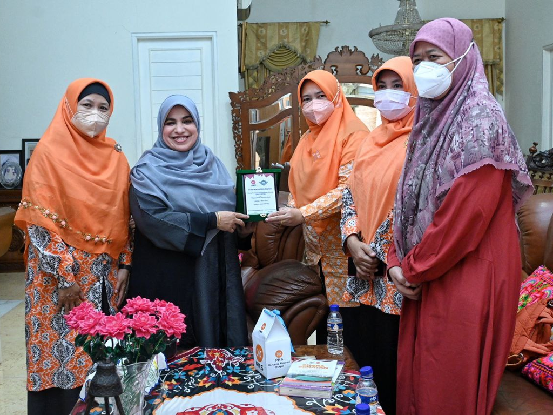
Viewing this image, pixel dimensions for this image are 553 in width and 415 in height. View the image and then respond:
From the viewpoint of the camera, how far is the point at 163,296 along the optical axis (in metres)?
2.19

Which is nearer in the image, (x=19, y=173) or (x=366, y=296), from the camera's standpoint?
(x=366, y=296)

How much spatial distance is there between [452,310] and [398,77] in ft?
2.94

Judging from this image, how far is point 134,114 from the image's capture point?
4848 mm

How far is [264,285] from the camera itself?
262cm

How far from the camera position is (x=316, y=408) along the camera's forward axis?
1483 mm

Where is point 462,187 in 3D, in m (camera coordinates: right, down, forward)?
(0.50, -0.05, 1.52)

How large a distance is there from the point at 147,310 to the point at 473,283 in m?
0.89

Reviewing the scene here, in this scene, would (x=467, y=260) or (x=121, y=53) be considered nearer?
(x=467, y=260)

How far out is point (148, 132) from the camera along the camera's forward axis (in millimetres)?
4924

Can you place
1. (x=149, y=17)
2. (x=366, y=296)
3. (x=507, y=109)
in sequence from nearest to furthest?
(x=366, y=296) < (x=149, y=17) < (x=507, y=109)

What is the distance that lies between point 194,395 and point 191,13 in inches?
155

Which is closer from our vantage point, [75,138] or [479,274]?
[479,274]

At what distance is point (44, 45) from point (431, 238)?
14.3 feet

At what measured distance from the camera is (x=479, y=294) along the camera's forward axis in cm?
156

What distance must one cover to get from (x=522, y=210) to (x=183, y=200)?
4.68 ft

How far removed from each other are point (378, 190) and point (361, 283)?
37 centimetres

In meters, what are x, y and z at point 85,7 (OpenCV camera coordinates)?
(-1.63, -1.71, 4.77)

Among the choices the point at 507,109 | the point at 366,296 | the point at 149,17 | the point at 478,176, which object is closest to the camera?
the point at 478,176

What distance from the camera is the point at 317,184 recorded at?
92.8 inches

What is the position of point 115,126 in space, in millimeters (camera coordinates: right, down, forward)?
(-1408, -705, 4868)

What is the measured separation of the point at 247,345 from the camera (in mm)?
2322

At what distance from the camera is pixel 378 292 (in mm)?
2037
